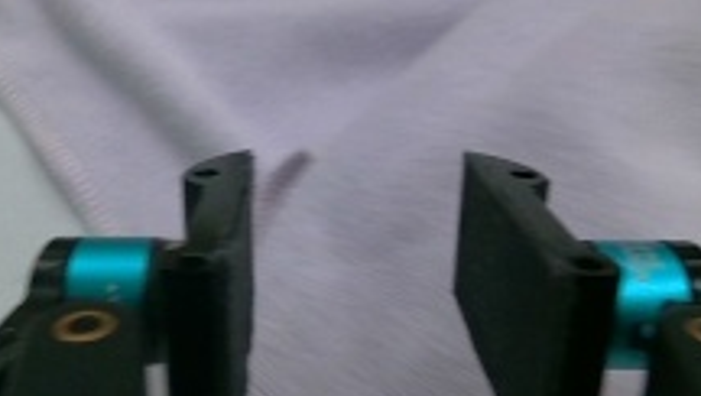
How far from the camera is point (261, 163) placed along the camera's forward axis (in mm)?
201

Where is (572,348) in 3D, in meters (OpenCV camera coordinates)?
(0.023, 0.016, 0.076)

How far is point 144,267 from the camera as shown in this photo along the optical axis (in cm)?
7.9

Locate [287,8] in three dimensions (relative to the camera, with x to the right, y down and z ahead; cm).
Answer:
(-2.2, -6.5, 23.9)

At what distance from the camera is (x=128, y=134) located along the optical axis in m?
0.205

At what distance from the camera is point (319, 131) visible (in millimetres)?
211

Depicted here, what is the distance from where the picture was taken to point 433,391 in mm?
159

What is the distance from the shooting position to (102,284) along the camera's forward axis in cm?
7.8

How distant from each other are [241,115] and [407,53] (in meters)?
0.060

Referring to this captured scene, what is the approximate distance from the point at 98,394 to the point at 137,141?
154 millimetres

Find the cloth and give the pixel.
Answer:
(579, 63)

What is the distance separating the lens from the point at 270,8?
23.9 centimetres

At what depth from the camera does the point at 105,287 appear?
0.256 feet
